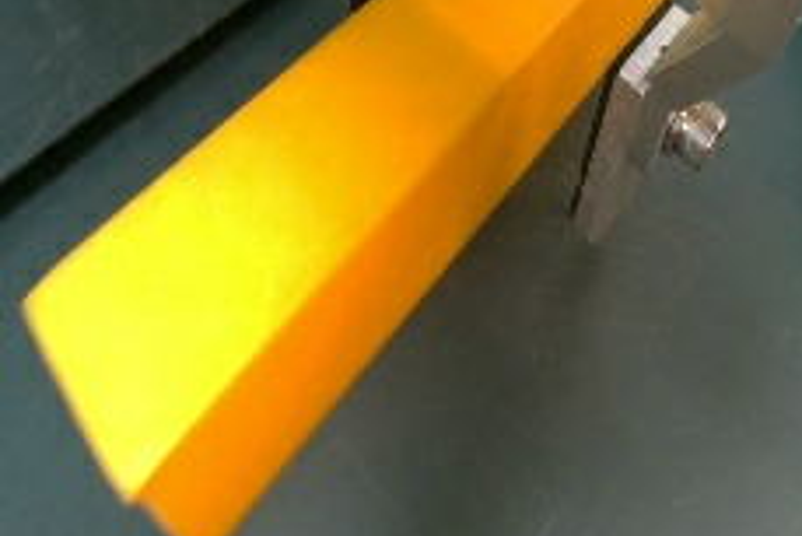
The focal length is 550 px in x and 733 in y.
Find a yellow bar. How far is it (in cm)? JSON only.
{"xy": [208, 331], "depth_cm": 9.2}
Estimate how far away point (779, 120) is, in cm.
16.5
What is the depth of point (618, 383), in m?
0.127
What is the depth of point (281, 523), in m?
0.112
